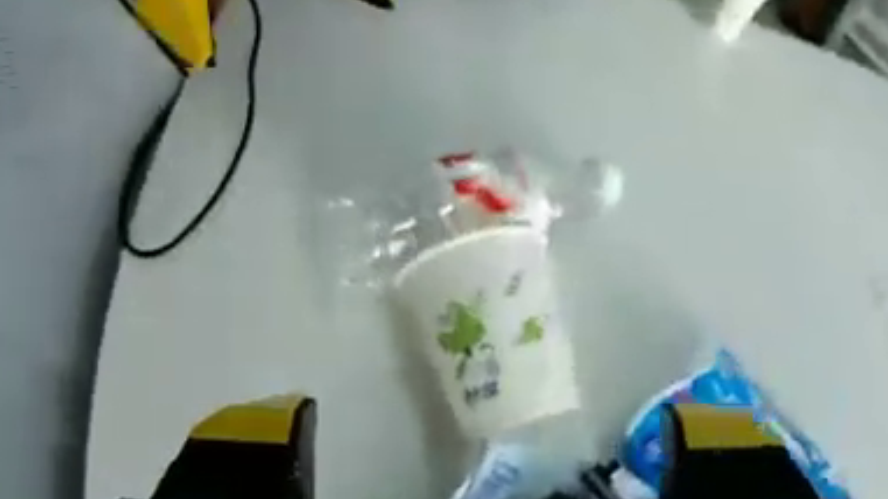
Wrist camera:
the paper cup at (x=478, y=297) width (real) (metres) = 0.06
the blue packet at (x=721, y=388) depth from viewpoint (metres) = 0.20
